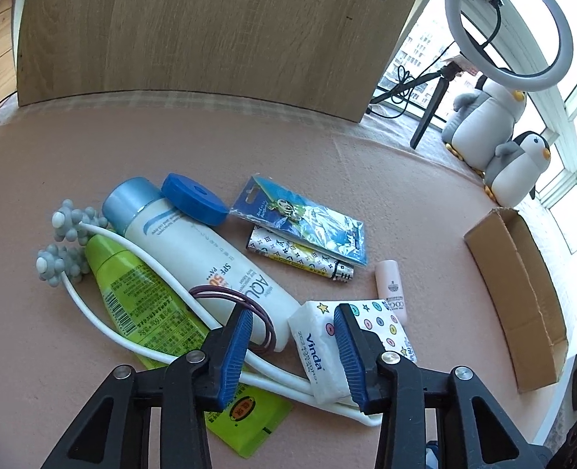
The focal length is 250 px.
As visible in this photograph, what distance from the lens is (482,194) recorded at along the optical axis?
0.42 m

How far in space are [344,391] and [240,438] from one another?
0.06 metres

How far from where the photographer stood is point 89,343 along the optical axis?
0.335 feet

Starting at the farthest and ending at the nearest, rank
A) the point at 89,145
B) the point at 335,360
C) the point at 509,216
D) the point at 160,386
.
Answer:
the point at 509,216 → the point at 89,145 → the point at 335,360 → the point at 160,386

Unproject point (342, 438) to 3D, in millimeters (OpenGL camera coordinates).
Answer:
(33, -124, -117)

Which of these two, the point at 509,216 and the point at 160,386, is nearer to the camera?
the point at 160,386

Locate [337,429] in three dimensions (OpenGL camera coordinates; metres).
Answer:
(0.029, -0.118, -0.120)

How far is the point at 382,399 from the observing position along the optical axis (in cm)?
6.1

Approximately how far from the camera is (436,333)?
18.4cm

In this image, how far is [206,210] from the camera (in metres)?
0.14

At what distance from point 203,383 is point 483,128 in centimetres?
65.2

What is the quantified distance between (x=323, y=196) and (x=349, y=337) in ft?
0.51

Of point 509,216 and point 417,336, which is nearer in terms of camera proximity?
point 417,336

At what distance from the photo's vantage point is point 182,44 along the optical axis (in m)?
0.22

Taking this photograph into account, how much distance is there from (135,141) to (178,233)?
0.13 m

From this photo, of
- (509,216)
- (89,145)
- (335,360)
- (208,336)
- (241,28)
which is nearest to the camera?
(208,336)

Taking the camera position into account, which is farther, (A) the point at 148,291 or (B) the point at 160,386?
(A) the point at 148,291

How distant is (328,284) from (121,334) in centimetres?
13.7

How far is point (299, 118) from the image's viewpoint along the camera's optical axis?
301mm

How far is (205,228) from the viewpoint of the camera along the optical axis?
143 millimetres

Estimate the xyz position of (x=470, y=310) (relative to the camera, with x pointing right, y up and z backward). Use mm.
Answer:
(197, -80, -216)

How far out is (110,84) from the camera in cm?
22.0

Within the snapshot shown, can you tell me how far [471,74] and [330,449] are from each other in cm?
55.3
